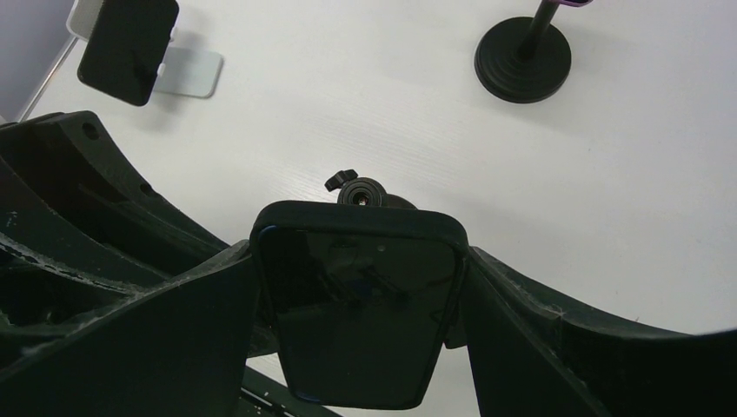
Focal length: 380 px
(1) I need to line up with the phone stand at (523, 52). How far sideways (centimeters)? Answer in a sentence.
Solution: Measured left/right from the fingertips, the phone stand at (523, 52) sits 18.6cm to the right.
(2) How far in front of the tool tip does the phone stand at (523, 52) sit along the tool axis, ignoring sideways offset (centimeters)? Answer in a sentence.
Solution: To be level with the phone stand at (523, 52), the gripper must still advance 33.5cm.
